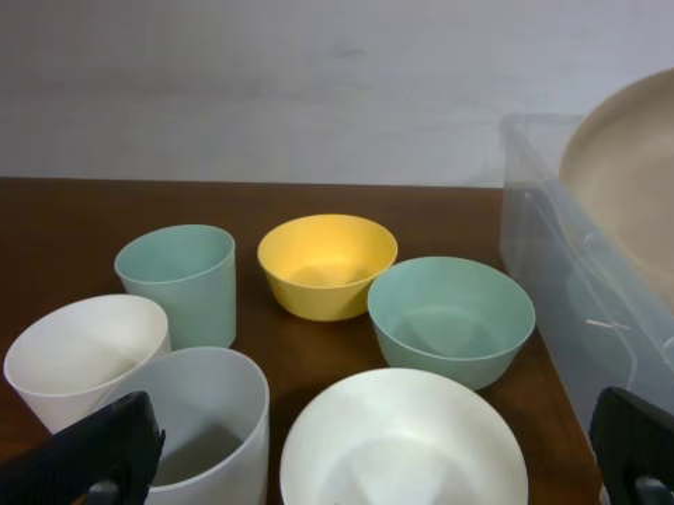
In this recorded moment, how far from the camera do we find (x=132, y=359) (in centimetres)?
31.6

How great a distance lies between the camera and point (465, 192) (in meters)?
0.599

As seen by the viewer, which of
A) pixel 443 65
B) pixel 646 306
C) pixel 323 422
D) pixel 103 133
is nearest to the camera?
pixel 646 306

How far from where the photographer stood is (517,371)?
12.91 inches

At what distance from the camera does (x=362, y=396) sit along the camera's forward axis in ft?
0.866

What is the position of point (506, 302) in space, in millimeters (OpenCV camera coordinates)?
(132, 39, 345)

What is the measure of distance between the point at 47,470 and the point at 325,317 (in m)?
0.303

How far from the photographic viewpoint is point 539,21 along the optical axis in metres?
0.501

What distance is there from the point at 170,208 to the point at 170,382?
375 mm

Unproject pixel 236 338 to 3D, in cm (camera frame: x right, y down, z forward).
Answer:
(-7.9, 6.9, 37.2)

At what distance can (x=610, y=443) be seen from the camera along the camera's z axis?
8.5cm

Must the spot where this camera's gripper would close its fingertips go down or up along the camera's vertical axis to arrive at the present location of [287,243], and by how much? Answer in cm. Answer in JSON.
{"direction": "up", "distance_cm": 4.2}

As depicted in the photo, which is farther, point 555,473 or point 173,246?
point 173,246

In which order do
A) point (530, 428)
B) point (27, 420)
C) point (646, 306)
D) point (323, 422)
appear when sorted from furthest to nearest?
point (27, 420) → point (530, 428) → point (323, 422) → point (646, 306)

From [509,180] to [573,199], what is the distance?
135mm

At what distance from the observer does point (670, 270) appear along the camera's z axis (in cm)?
33.2

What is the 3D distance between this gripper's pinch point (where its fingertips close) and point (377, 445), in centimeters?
19.3

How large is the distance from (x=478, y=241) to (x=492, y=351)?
0.177 m

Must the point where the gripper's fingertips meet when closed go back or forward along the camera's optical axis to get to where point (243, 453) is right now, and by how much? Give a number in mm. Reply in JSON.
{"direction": "forward", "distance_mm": 101}

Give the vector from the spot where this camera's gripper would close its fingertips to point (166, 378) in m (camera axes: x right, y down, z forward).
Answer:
(-0.097, 0.032, 0.153)

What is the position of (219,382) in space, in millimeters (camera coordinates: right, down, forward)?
(-63, 71, 255)

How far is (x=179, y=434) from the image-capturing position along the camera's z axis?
0.877 feet

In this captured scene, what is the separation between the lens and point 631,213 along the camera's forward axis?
35.1cm

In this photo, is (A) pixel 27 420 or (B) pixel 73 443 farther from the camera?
(A) pixel 27 420

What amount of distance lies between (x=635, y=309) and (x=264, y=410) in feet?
0.590

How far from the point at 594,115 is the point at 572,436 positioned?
240mm

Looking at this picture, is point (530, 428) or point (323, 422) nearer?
point (323, 422)
